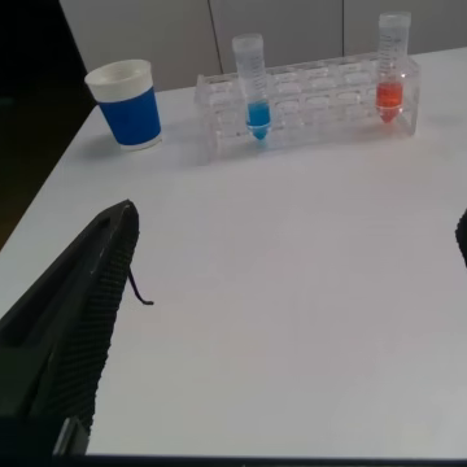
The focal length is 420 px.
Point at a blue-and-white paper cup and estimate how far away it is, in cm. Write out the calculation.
Location: (119, 82)
Endpoints: (115, 63), (130, 150)
Apparent size = √((130 − 115)² + (150 − 63)²) = 88 px
True size ≈ 10.6 cm
Distance from the camera = focal length × true size / apparent size = 420 × 10.6 / 88 = 50.6 cm
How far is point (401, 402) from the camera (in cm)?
24.7
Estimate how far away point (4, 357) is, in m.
0.068
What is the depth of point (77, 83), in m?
3.026
